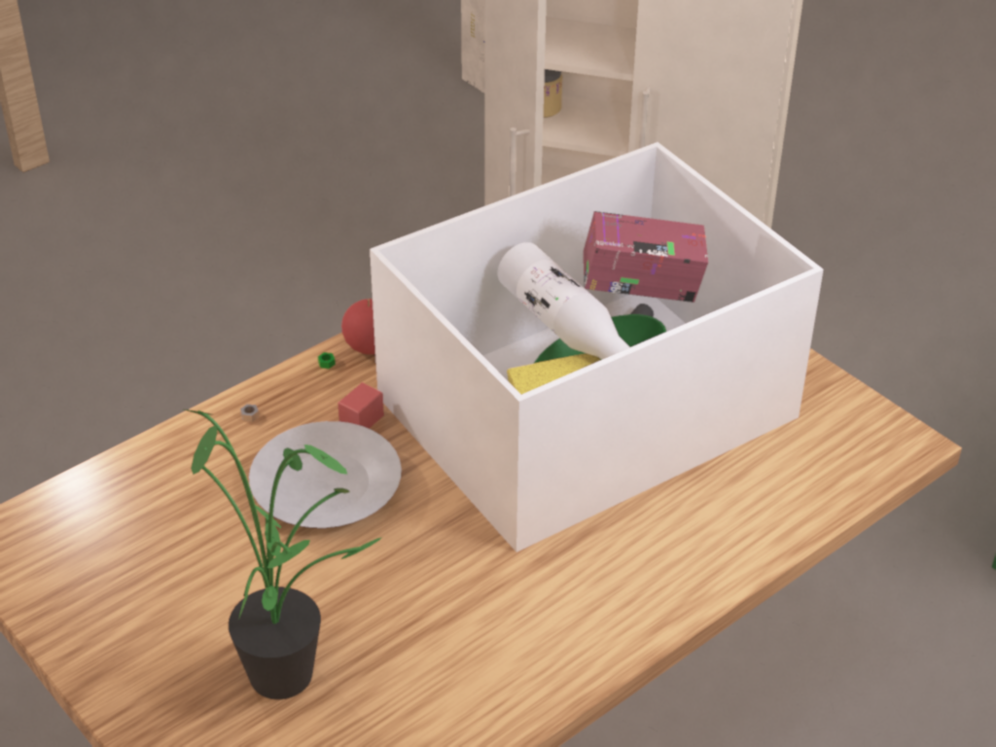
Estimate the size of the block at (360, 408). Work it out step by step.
Physical span ≈ 5.2 cm
Endpoints: (346, 421), (380, 392)
Span in the image = √((380 − 346)² + (421 − 392)²) = 45 px
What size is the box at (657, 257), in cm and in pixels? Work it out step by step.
Physical span ≈ 13.9 cm
Endpoints: (584, 249), (707, 264)
Span in the image = √((707 − 584)² + (264 − 249)²) = 124 px
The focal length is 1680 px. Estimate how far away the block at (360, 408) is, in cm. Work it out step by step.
Distance from the camera = focal length × physical span ÷ span in the image = 1680 × 5.2 ÷ 45 = 194.1 cm
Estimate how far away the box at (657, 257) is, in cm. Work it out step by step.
Distance from the camera = focal length × physical span ÷ span in the image = 1680 × 13.9 ÷ 124 = 188.3 cm
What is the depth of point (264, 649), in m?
1.610
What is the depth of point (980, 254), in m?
3.518
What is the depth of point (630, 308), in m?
2.132
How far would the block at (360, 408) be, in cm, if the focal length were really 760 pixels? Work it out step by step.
Distance from the camera = focal length × physical span ÷ span in the image = 760 × 5.2 ÷ 45 = 87.8 cm
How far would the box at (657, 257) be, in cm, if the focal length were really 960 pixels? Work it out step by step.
Distance from the camera = focal length × physical span ÷ span in the image = 960 × 13.9 ÷ 124 = 107.6 cm
